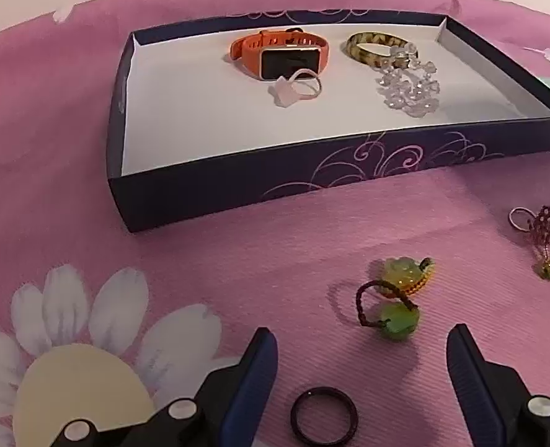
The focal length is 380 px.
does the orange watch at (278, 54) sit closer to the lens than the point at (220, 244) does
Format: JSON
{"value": false}
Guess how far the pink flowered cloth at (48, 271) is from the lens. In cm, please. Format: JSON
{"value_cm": 15.4}
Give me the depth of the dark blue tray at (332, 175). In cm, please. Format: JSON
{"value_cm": 18.0}
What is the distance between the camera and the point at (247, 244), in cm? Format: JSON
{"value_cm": 16.4}
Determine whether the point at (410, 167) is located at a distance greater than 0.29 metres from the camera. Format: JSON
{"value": false}
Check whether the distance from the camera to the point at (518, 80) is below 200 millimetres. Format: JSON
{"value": false}
